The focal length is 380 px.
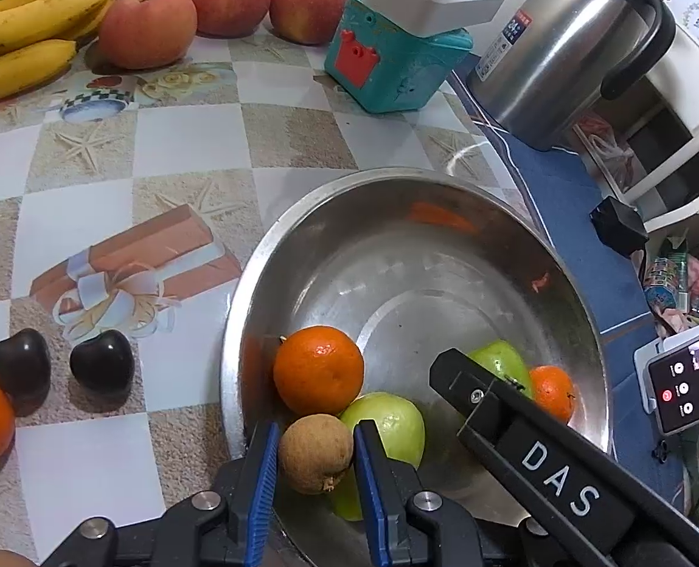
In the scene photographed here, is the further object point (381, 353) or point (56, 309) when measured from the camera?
point (381, 353)

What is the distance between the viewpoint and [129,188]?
16.4 cm

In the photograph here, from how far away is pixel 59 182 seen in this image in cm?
15.0

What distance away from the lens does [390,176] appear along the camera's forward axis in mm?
186

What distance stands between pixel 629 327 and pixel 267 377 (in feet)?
1.147

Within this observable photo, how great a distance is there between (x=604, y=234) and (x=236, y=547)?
1.352ft

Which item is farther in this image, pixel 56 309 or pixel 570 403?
pixel 570 403

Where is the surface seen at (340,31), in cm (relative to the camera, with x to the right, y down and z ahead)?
(-0.1, -19.0, 23.3)

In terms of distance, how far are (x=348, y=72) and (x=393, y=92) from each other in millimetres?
38

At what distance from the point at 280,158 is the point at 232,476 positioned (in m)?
0.174

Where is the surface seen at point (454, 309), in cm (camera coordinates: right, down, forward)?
(6.0, 1.4, 20.8)

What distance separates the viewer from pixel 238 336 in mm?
125

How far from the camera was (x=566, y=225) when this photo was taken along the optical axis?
30.8 centimetres

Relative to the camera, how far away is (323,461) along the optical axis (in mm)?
101

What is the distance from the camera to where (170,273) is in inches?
6.12

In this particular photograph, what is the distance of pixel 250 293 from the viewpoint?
5.26 inches

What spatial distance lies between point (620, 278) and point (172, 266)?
0.405 metres

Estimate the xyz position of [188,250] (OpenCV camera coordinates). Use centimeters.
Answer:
(-7.5, -1.7, 16.4)

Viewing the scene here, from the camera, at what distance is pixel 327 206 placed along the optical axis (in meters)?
0.167

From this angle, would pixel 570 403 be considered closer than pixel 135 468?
No

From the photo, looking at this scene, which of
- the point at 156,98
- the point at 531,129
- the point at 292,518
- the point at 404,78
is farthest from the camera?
the point at 531,129

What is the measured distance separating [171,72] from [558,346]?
32.4 centimetres

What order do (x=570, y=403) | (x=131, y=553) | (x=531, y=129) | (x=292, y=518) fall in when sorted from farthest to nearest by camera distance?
(x=531, y=129), (x=570, y=403), (x=292, y=518), (x=131, y=553)
